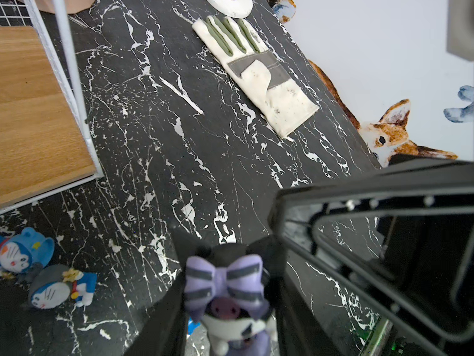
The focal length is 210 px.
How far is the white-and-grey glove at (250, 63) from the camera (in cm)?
39.0
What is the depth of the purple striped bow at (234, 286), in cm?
7.2
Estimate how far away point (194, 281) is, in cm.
7.2
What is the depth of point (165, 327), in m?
0.063
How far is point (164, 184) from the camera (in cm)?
25.3
